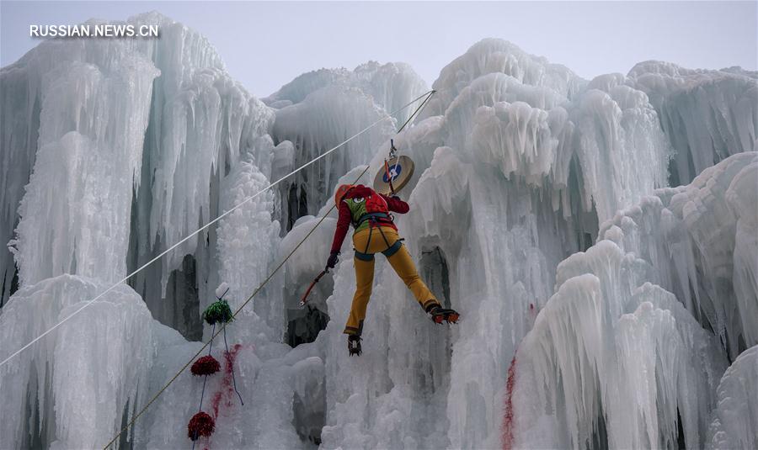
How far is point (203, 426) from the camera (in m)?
7.680
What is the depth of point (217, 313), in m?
8.586
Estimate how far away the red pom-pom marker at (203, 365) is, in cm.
810.9
